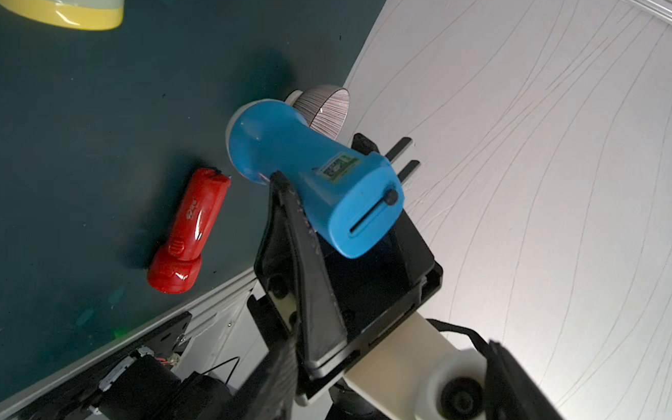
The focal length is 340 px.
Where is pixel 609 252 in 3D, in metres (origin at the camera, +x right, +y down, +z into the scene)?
(0.477, 0.072, 0.540)

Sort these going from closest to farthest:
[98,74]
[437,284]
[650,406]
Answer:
[437,284]
[98,74]
[650,406]

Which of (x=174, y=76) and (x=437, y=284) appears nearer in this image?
(x=437, y=284)

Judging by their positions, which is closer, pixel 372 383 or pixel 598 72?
pixel 372 383

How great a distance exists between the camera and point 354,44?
0.535m

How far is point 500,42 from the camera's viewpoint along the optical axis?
548mm

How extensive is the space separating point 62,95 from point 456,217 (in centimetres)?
55.2

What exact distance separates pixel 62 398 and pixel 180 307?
149 mm

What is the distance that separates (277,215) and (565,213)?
577 millimetres

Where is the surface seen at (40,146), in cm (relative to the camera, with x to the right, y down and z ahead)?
(-17.6, -3.8, 23.6)

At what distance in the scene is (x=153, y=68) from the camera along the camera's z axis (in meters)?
0.263

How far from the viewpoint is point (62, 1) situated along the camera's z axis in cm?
16.1

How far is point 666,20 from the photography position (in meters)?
0.457

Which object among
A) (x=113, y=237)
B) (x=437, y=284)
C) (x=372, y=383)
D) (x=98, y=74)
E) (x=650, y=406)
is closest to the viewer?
(x=372, y=383)

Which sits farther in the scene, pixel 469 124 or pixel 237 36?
pixel 469 124

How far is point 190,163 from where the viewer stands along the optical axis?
36.5 centimetres

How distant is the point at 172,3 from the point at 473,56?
501 mm

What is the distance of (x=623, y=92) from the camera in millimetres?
499

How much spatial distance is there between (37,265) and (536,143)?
2.104 feet

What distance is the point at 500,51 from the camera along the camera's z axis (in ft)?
1.804

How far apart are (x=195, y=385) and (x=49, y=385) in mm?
130

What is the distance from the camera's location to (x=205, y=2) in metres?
0.264

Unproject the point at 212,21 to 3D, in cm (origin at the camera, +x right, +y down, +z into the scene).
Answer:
(-9.8, -14.4, 28.0)
